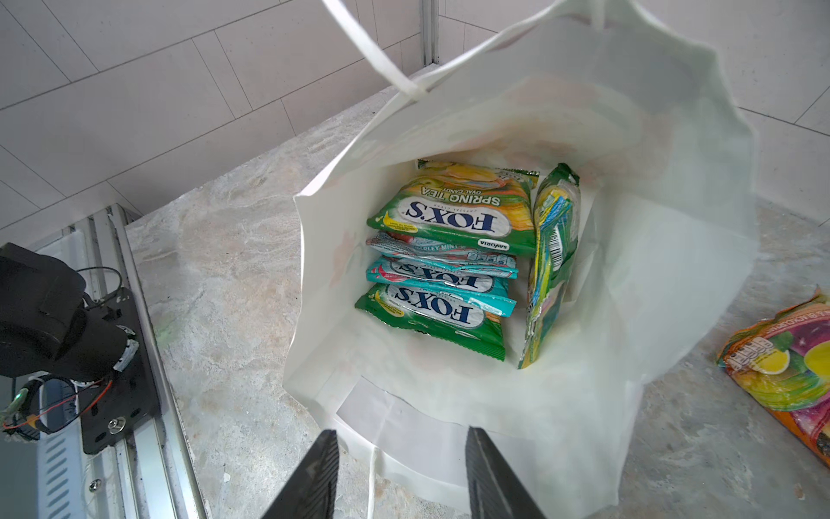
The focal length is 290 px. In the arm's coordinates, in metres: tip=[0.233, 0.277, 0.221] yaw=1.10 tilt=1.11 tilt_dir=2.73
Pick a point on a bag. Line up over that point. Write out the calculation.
Bag: pixel (453, 215)
Spot straight below the gripper: (421, 488)
Offset right in the image ≈ 0.039 m
Offset up in the image ≈ 0.164 m
Image right, in the arm's axes = (cos(yaw), sin(yaw)) = (cos(1.10), sin(1.10)) = (0.454, 0.891)
Image up, in the arm's axes = (-sin(yaw), cos(yaw)) = (-0.891, 0.454)
Move = offset right * image right + offset up * image up = 0.039 * (0.454, 0.891) + 0.164 * (-0.891, 0.454) = (-0.128, 0.109) m
Goal = tip + move = (0.233, 0.277) + (-0.128, 0.109) = (0.105, 0.386) m
Distance to move = sqrt((-0.128)^2 + 0.109^2) = 0.168 m
Already lined up (within 0.02 m)? 0.168 >= 0.02, so no
